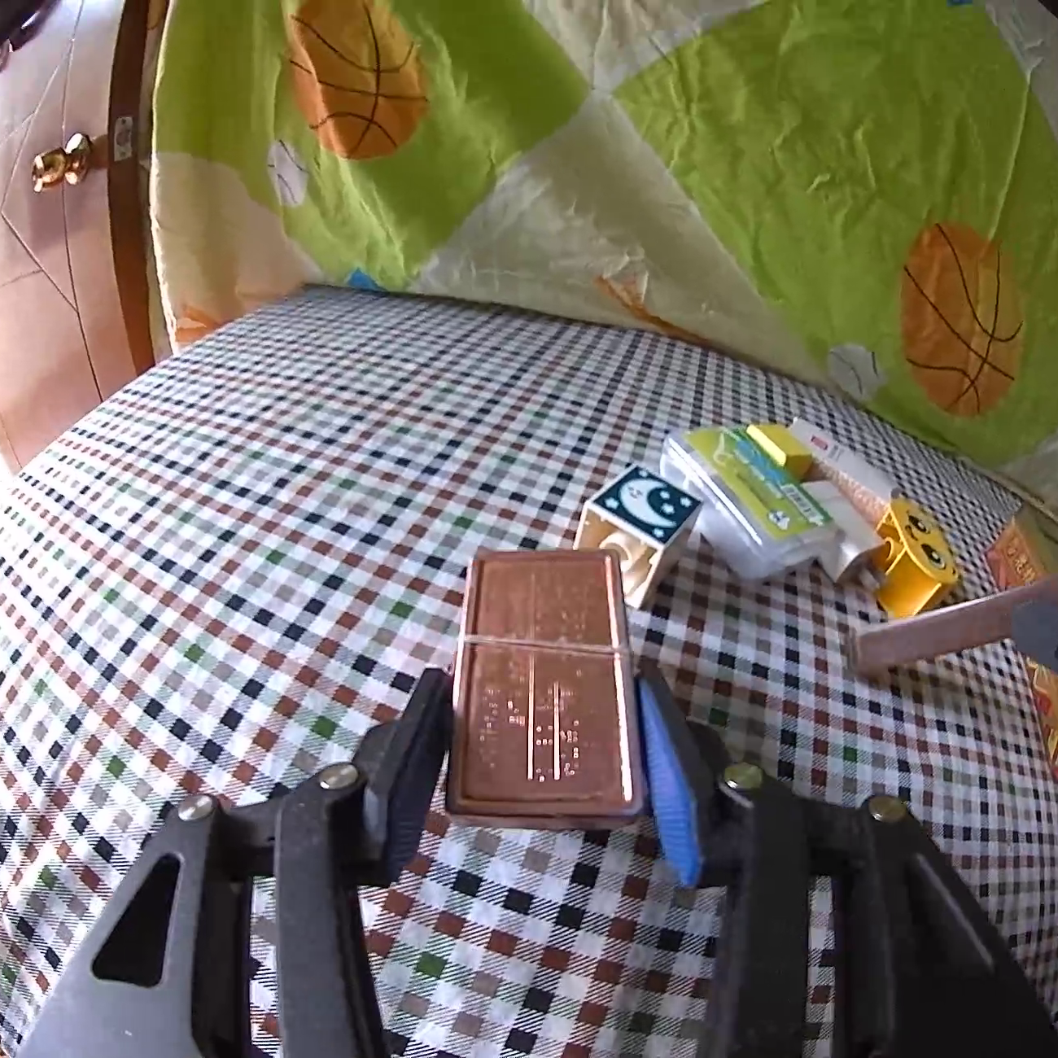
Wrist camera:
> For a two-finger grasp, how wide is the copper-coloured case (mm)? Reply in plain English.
41 mm wide.
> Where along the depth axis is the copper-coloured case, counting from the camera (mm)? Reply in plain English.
Estimated at 101 mm.
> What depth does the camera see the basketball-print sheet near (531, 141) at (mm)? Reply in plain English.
I'd say 267 mm.
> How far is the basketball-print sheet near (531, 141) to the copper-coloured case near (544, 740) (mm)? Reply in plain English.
378 mm
